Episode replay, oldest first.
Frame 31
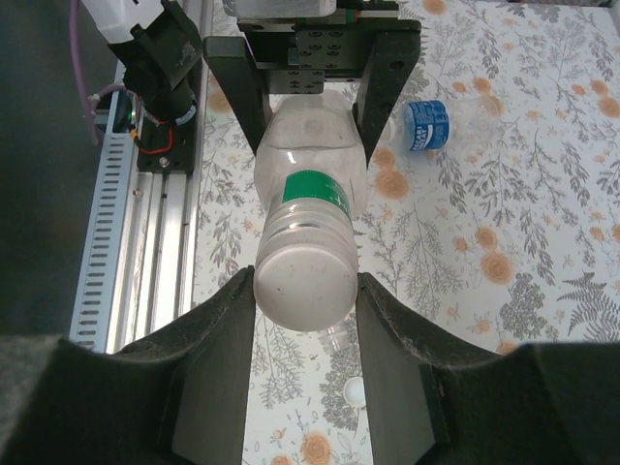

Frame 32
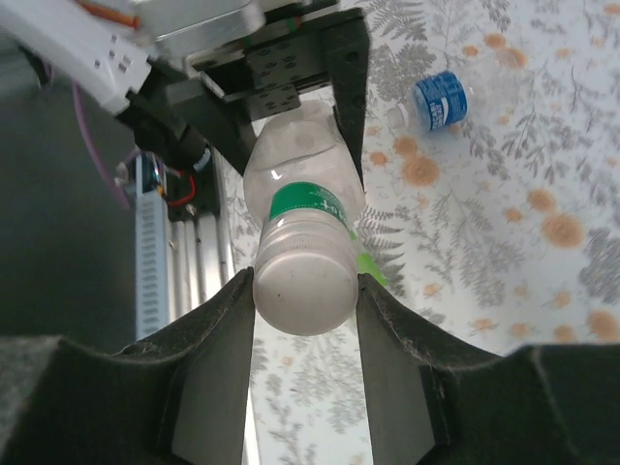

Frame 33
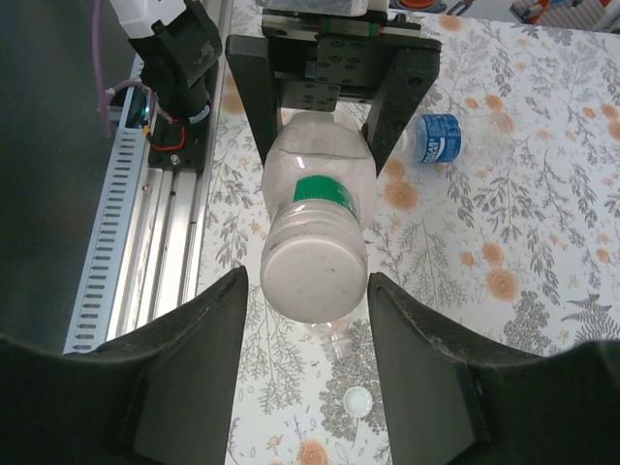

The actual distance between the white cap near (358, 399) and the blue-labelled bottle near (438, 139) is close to thirty-three centimetres.
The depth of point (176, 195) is forty-eight centimetres.
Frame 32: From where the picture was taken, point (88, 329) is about forty-seven centimetres away.
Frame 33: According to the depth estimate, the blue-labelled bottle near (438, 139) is forty-nine centimetres from the camera.
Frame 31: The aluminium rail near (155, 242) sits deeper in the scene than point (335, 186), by twenty-eight centimetres.
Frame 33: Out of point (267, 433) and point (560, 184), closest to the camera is point (267, 433).
